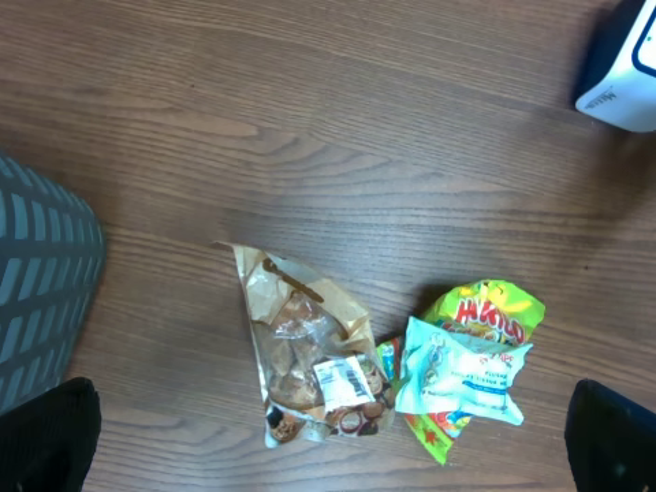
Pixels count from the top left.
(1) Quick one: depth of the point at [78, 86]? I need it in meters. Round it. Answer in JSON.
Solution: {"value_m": 0.41}
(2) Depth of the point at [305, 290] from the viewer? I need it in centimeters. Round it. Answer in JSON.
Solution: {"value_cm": 40}
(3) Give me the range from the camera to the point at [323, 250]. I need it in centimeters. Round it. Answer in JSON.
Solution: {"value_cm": 43}
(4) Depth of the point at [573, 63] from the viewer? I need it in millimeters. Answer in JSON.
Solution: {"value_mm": 459}
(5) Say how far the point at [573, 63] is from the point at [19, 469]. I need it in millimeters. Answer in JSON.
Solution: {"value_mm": 543}
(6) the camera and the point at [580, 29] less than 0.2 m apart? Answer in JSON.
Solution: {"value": false}
